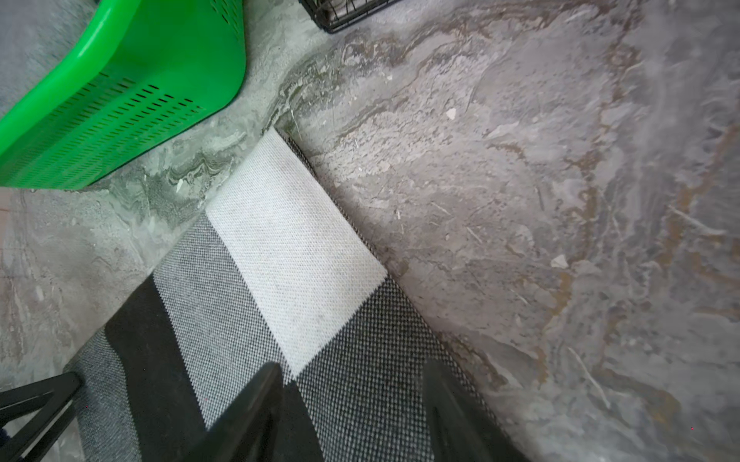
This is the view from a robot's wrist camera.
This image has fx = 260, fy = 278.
point (438,352) depth estimate (inches)	4.7
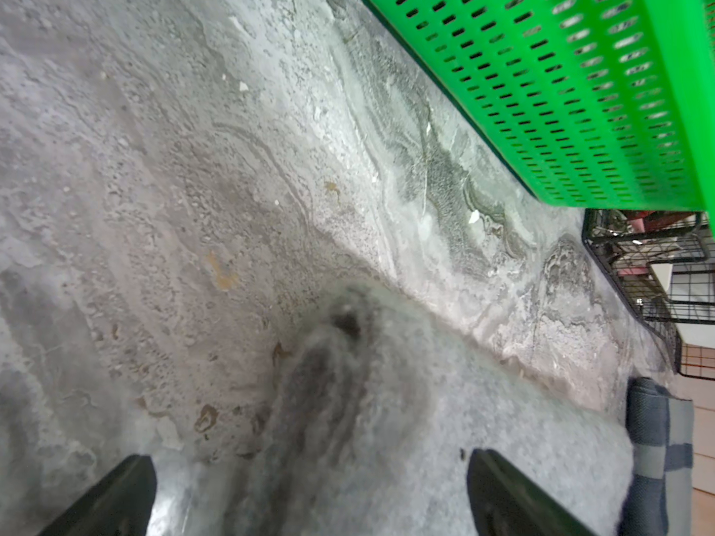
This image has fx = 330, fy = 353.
point (553,70) depth estimate (inches)	6.0
